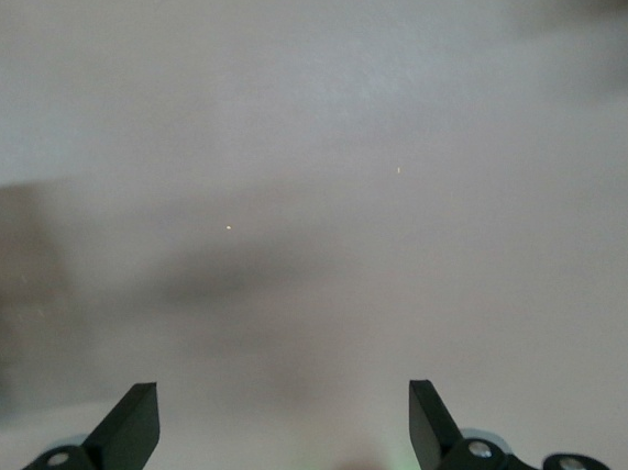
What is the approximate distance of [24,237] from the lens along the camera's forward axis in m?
0.60

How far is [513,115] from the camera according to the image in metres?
0.56

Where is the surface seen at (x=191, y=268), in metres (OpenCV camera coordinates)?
(-0.176, 0.048, 0.612)

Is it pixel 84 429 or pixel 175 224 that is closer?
pixel 175 224

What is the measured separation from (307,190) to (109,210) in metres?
0.28

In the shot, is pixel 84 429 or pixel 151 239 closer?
pixel 151 239

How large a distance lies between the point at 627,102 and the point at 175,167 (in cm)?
60.7

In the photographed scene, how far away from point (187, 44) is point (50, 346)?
0.49m

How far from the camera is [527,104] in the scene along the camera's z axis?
1.826 feet

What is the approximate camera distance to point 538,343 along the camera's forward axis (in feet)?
2.11

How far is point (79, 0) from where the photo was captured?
521mm

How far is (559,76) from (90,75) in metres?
0.61

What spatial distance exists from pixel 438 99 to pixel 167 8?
361 millimetres

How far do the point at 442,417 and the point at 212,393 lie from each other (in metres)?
0.61

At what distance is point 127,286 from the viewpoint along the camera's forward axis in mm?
618

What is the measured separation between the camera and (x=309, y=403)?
669 mm

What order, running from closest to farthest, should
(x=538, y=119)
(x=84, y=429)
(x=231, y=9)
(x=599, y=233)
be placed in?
1. (x=231, y=9)
2. (x=538, y=119)
3. (x=599, y=233)
4. (x=84, y=429)

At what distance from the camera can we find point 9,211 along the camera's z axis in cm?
58.7

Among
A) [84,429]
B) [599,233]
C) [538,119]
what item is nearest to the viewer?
[538,119]

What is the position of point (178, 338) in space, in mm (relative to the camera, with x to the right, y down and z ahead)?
(-204, 157, 640)

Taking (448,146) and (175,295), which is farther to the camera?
(175,295)

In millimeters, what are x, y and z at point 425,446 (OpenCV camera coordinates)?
(35, 67, 134)

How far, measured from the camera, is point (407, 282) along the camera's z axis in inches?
24.36
